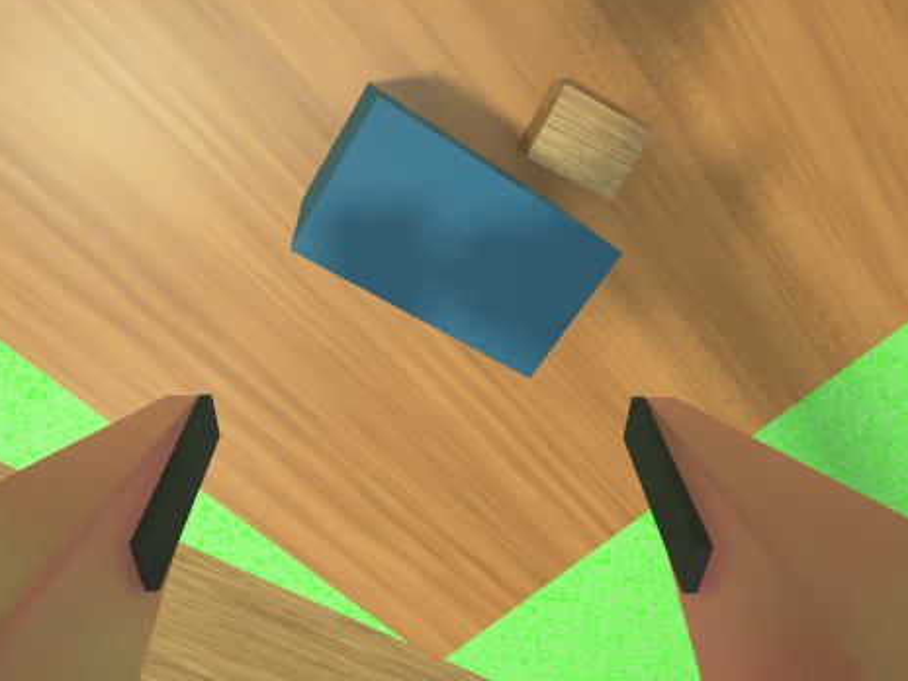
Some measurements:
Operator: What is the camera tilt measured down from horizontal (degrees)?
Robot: 63
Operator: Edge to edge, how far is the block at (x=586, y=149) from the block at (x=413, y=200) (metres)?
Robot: 0.008
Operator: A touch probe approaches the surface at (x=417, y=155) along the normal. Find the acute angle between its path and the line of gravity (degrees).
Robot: 0
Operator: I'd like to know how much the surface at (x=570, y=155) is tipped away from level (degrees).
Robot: 0
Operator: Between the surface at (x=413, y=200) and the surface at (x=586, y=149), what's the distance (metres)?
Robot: 0.081
